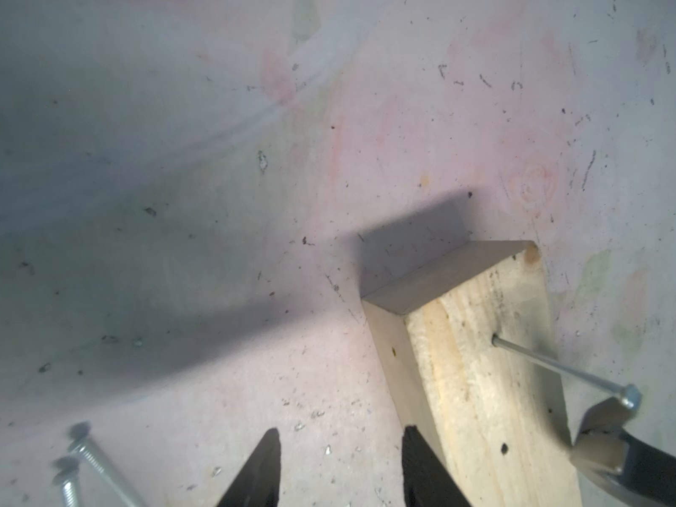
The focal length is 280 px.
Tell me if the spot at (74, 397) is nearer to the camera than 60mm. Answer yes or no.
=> No
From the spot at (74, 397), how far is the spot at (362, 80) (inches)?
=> 6.7in
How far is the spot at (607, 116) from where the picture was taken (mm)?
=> 207mm
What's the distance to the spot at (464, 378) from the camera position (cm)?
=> 11.7cm
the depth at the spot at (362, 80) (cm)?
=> 13.8cm
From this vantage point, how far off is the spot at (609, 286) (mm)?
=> 221mm
